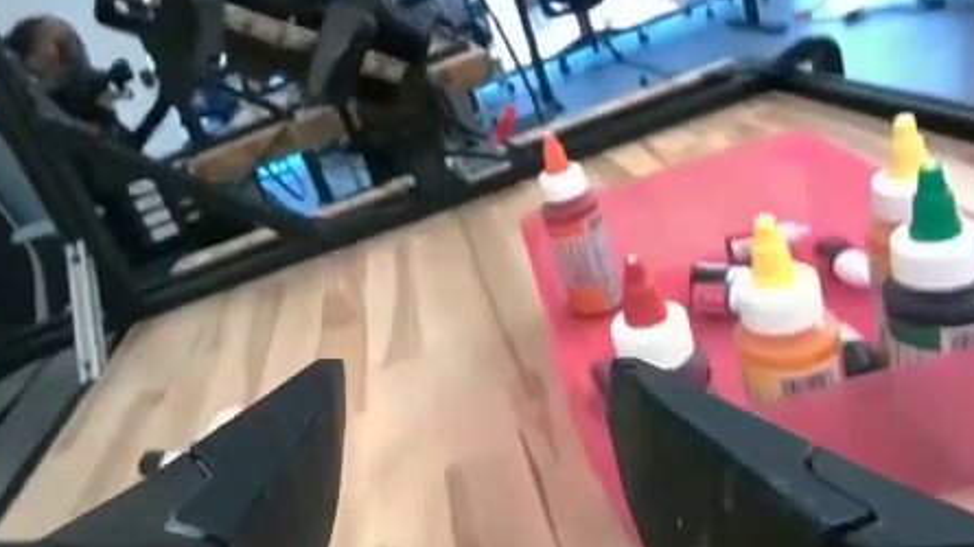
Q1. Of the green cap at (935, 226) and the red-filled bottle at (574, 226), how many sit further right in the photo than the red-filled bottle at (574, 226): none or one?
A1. one

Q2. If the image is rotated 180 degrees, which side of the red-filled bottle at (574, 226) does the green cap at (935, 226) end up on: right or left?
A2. left

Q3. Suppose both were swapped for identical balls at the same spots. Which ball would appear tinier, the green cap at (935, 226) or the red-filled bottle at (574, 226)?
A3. the red-filled bottle

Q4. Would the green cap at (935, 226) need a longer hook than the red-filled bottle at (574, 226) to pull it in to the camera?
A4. no

